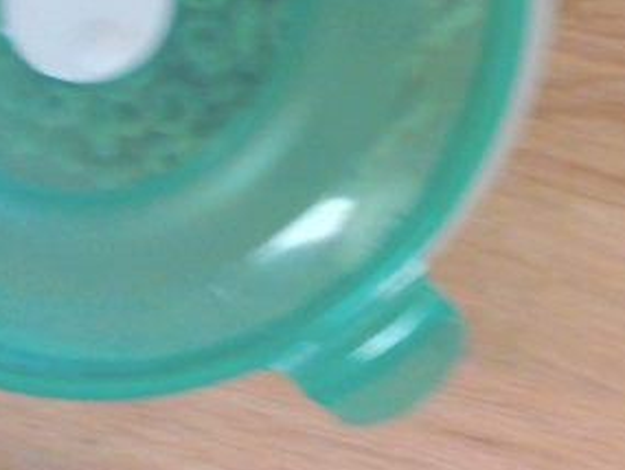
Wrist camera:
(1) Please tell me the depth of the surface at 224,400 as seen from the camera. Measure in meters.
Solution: about 0.352 meters
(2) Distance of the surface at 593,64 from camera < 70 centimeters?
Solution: yes
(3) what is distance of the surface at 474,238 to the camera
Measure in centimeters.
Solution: about 33.9 centimeters
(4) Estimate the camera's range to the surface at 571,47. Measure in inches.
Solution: about 13.0 inches
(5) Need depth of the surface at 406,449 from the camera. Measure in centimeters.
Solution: about 34.8 centimeters
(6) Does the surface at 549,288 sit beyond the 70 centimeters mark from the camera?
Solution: no
